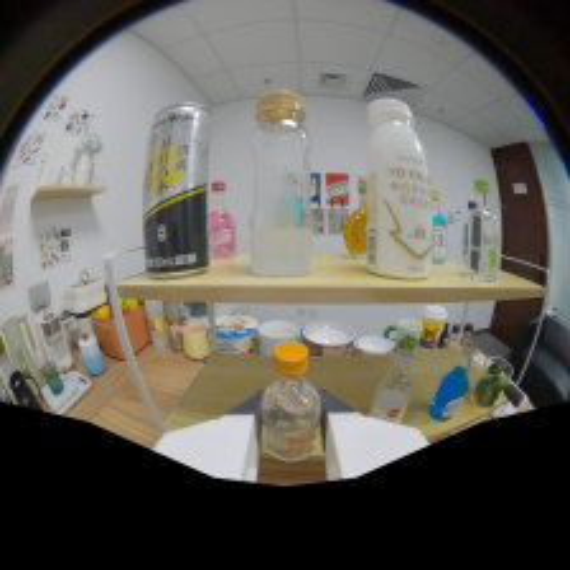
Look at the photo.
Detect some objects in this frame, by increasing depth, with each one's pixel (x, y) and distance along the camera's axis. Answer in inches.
white yogurt bottle: [398, 179]; 4.8 in
black and silver can: [176, 169]; 5.1 in
glass bottle with gold cap: [281, 222]; 5.5 in
blue bottle: [451, 390]; 6.6 in
blue bottle: [438, 225]; 8.7 in
yellow glass bottle: [354, 232]; 9.6 in
pink bottle: [222, 230]; 9.8 in
orange storage basket: [136, 321]; 22.8 in
green glass mug: [405, 334]; 23.1 in
white bowl: [365, 344]; 23.9 in
white bowl: [321, 337]; 24.1 in

